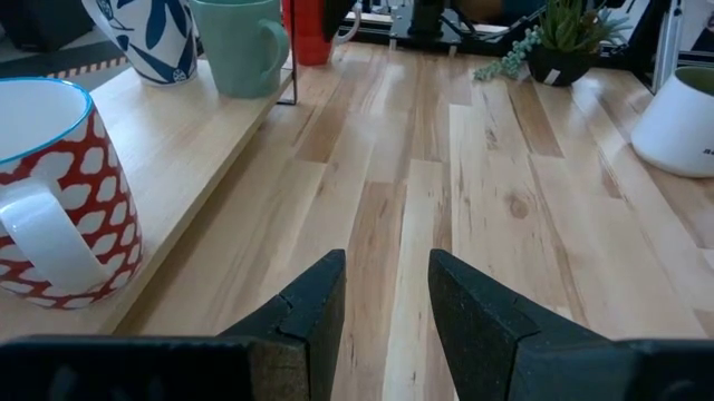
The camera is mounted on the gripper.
side-to-side offset of the red-patterned mug at (x=70, y=232) from fingertips 0.127 meters left.
How far in the gripper's pointing direction does the white handle at (x=40, y=228) lie beyond the fingertips? 0.029 meters.
distance from camera to the red-patterned mug at (x=70, y=232)? 0.144 meters.
